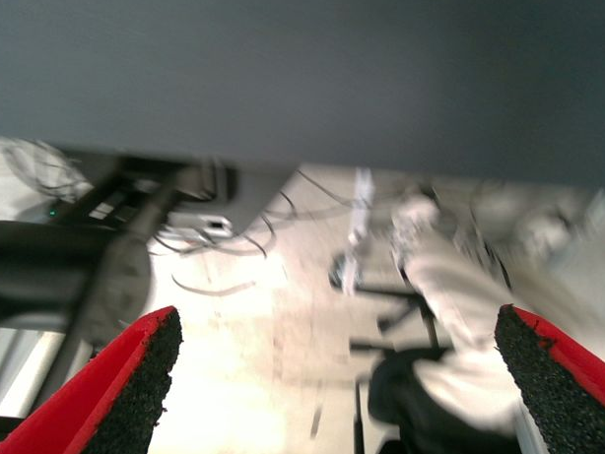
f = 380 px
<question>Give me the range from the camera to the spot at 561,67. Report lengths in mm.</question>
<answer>91mm</answer>
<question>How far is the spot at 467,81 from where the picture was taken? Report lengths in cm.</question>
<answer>9.5cm</answer>
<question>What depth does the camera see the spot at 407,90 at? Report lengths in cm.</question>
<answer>9.8cm</answer>
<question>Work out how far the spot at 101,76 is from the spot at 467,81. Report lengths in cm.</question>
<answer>9.4cm</answer>
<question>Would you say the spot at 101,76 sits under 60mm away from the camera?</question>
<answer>no</answer>
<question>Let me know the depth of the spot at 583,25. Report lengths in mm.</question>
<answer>85mm</answer>
